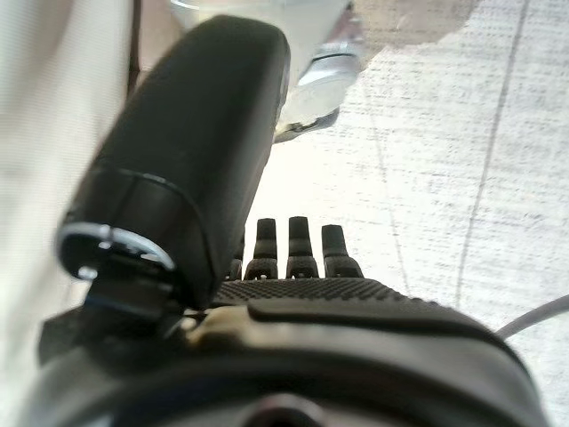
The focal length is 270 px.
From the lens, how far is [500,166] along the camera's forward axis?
520 mm

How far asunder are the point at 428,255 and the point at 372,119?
0.32 meters

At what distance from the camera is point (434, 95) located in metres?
0.52

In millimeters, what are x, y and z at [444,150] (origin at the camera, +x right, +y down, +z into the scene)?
(358, -119, 533)

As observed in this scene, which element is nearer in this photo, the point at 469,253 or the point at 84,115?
the point at 84,115

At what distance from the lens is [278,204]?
62.8 centimetres

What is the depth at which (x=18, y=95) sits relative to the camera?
0.34 metres

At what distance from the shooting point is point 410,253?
59.4 centimetres

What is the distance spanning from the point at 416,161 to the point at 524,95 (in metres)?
0.21

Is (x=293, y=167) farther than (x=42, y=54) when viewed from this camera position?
Yes

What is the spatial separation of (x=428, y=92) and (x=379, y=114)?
93 millimetres

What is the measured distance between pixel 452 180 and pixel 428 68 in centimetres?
22.0

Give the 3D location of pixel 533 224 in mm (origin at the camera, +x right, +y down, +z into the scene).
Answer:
(544, 28, 534)

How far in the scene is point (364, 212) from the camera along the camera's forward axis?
23.28 inches

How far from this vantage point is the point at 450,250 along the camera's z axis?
57.6 centimetres

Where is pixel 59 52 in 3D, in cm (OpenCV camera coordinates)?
(-26.8, -20.7, 35.0)

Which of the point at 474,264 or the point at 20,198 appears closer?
the point at 20,198

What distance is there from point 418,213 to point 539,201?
0.725 feet

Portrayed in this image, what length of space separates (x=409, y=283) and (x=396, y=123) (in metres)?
0.35

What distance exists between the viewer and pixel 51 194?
0.41 meters

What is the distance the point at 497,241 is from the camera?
55.5 centimetres
